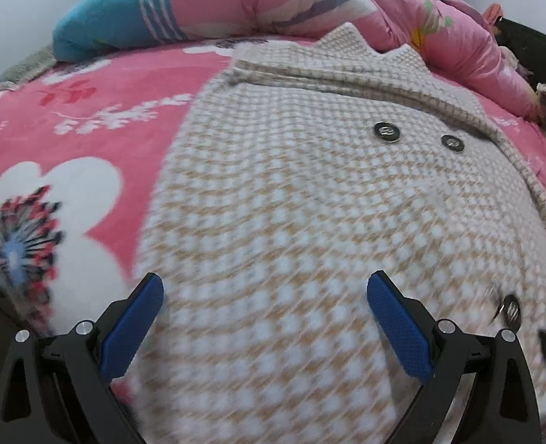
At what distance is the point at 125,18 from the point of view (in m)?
0.39

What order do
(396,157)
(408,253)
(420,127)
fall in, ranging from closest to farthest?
(408,253), (396,157), (420,127)

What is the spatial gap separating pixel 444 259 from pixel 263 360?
101 mm

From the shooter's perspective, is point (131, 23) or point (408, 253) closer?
point (408, 253)

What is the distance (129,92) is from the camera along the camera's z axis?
0.27 meters

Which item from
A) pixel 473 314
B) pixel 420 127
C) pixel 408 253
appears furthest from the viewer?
pixel 420 127

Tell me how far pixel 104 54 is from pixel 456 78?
102.0cm

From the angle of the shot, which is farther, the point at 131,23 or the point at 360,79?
the point at 131,23

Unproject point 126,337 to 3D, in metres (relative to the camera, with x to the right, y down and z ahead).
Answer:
(-0.049, 0.040, 0.070)

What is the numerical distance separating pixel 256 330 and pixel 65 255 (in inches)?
5.17

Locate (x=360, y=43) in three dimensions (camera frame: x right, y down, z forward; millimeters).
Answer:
(178, -348, 394)

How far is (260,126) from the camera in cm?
19.6

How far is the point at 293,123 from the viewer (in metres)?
0.20

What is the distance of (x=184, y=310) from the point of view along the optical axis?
0.10m

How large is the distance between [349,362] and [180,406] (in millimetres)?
74

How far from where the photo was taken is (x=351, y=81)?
0.26 m

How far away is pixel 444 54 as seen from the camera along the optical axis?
0.46 metres

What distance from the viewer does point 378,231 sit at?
0.13 meters

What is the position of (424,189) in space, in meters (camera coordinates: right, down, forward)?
(0.103, -0.021, 0.150)

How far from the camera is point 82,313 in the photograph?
112 millimetres

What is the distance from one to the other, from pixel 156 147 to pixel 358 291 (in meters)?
0.18

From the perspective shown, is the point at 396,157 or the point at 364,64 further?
the point at 364,64

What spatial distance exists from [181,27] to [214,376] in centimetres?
67.0
